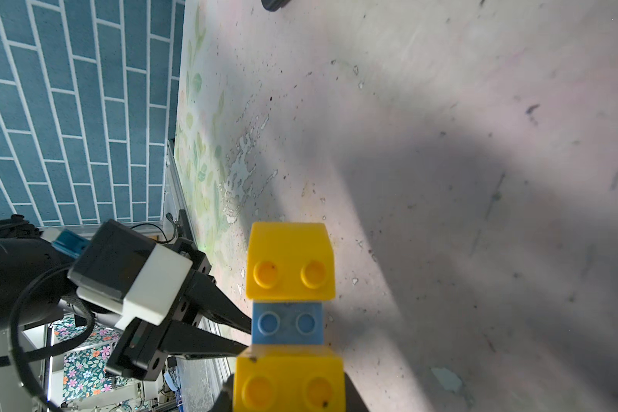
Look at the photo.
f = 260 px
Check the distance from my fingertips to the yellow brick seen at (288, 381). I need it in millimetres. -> Something like 25 millimetres.
